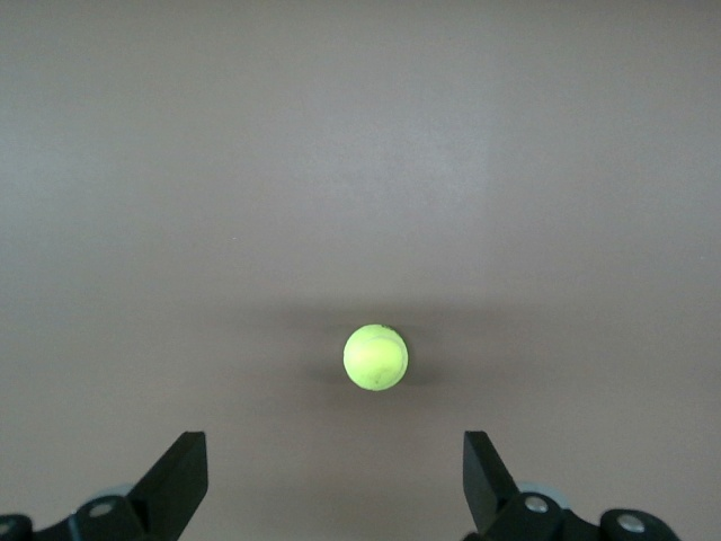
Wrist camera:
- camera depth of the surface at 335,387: 0.49 m
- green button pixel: Not in this picture
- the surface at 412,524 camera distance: 0.50 m
